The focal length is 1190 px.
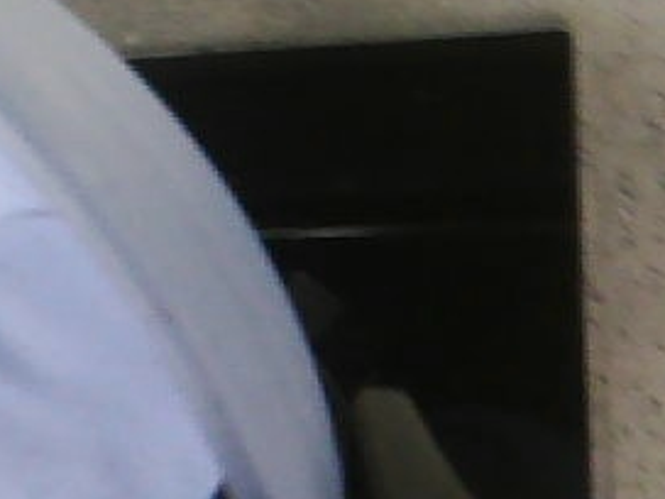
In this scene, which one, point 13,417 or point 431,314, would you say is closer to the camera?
point 13,417

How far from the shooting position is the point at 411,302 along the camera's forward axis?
0.384m

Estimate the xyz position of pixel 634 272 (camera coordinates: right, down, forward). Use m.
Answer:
(0.093, 0.007, 0.371)

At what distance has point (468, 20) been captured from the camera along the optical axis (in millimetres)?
404

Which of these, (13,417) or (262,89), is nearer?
(13,417)

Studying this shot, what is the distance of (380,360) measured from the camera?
0.382m

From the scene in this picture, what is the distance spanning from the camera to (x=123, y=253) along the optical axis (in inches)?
3.14

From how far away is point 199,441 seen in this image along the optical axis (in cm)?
12.9

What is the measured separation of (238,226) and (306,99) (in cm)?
30.4

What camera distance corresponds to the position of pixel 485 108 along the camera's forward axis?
393mm

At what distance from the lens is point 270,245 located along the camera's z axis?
15.78 inches

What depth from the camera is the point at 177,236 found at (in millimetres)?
90

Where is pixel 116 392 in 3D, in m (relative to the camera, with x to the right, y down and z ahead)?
(-0.025, 0.017, 0.143)

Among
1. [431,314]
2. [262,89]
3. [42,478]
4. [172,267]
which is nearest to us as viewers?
[172,267]

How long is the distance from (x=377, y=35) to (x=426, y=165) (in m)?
0.052

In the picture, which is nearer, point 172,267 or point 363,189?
point 172,267

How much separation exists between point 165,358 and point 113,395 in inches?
2.60

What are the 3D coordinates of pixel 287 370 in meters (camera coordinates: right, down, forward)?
(-0.004, 0.010, 0.099)

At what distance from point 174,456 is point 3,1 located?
58 mm

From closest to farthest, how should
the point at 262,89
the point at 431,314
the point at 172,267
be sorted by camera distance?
the point at 172,267 < the point at 431,314 < the point at 262,89

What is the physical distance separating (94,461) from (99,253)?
0.238 ft

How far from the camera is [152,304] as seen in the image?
3.10 inches

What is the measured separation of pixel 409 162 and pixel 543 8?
2.73 inches
